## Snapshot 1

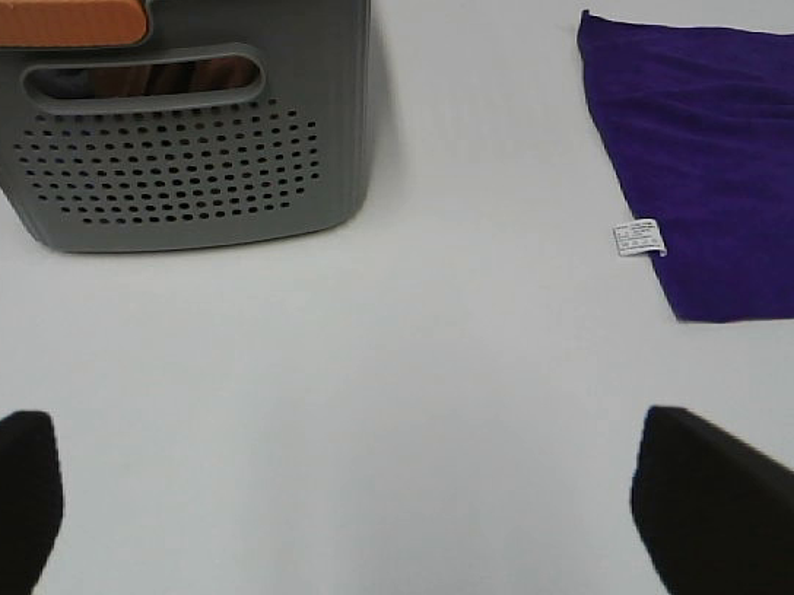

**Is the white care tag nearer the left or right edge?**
Right.

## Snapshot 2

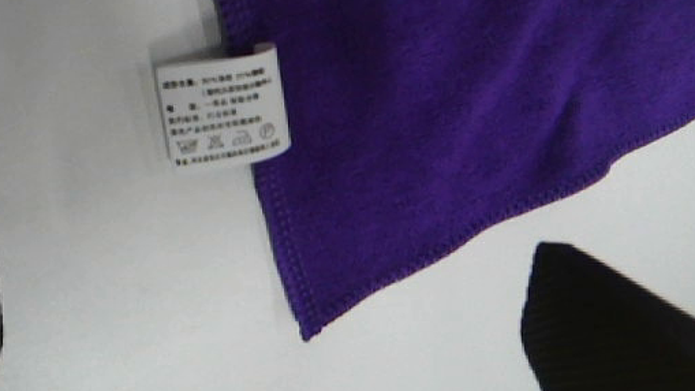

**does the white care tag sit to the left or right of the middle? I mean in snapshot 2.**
Left.

